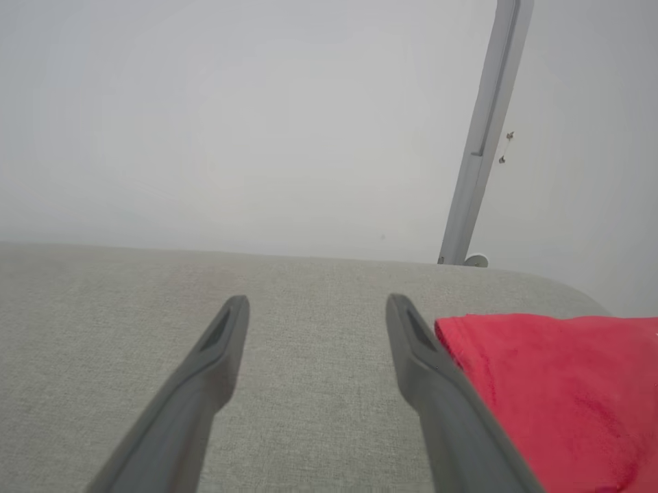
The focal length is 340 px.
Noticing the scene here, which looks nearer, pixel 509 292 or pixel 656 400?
pixel 656 400

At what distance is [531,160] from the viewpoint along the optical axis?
1.953ft

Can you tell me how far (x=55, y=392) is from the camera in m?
0.233

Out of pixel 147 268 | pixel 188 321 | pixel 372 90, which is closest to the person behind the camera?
pixel 188 321

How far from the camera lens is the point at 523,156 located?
1.942ft

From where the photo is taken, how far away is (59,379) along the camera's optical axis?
24.2 centimetres

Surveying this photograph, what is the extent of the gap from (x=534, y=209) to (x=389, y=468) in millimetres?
588

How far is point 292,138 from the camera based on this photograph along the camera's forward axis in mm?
525

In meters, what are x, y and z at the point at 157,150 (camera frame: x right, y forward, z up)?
(-0.278, 0.532, 0.157)

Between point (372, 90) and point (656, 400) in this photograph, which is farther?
point (372, 90)

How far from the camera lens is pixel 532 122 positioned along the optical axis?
564 millimetres

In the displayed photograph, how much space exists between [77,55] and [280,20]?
11.88 inches

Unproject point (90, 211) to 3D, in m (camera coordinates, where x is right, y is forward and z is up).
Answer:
(-0.435, 0.586, 0.063)

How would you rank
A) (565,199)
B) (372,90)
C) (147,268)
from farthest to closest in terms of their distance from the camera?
(565,199) > (372,90) > (147,268)

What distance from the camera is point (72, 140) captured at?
52.1 cm

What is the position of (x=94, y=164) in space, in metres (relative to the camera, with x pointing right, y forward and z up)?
(-0.397, 0.543, 0.139)

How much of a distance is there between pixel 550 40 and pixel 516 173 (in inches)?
8.16

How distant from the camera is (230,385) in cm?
8.4

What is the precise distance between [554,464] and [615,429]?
4.5cm

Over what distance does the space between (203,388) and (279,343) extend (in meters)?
0.224

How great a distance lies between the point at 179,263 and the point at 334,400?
261 millimetres

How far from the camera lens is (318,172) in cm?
55.2
